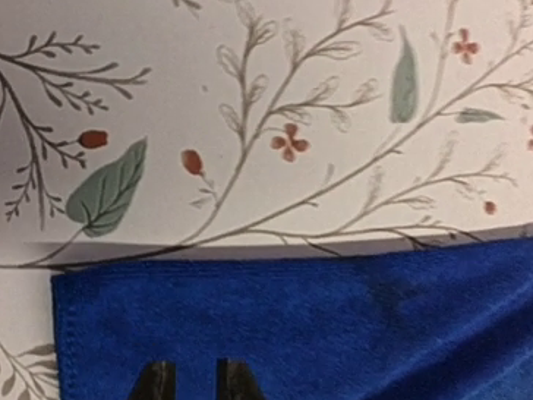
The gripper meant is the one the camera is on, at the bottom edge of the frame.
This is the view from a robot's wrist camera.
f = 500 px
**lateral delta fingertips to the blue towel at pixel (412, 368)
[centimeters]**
Right by 8.8 centimeters.

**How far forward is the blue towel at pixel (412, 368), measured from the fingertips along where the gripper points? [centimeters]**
5.3 centimeters.

